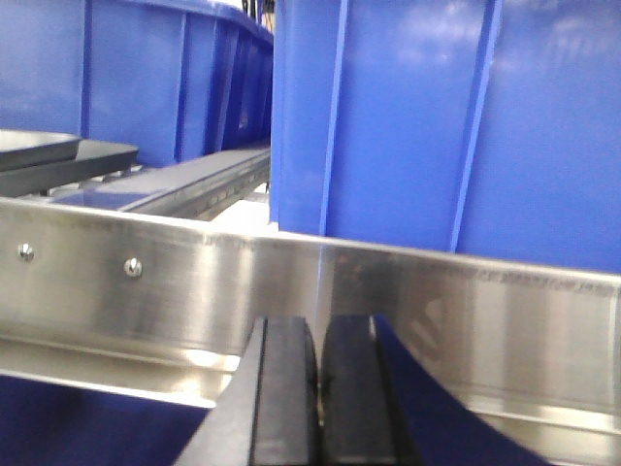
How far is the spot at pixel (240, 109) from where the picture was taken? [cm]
approx. 58.3 centimeters
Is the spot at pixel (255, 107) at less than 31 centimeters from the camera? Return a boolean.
false
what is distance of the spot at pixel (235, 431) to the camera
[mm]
approx. 73 millimeters
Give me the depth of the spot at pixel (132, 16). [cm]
approx. 47.7 centimeters
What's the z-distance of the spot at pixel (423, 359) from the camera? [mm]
approx. 231 millimeters
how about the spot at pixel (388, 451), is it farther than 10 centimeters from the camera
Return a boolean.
false
